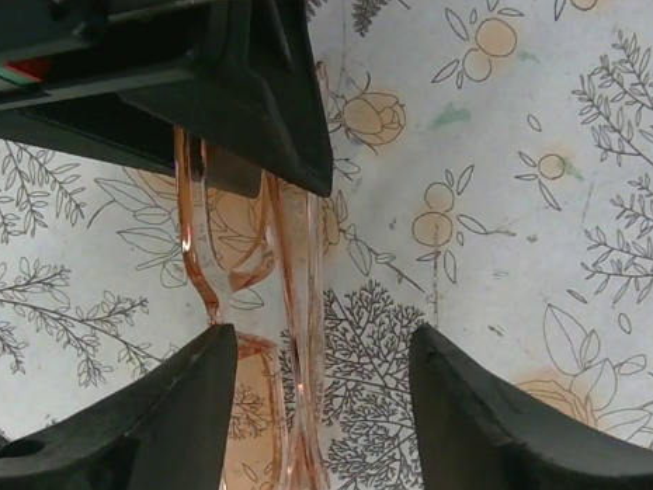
Operator: Estimate the camera's range to the surface at 437,80.
Robot: about 7 in
Operator: Estimate the camera's range to the surface at 549,288.
Robot: about 8 in
Operator: Estimate the camera's range to the surface at 311,136.
Robot: about 6 in
Operator: Estimate the camera's range to the surface at 398,180.
Robot: about 7 in
Operator: Estimate the camera's range to the surface at 87,129.
Robot: about 5 in
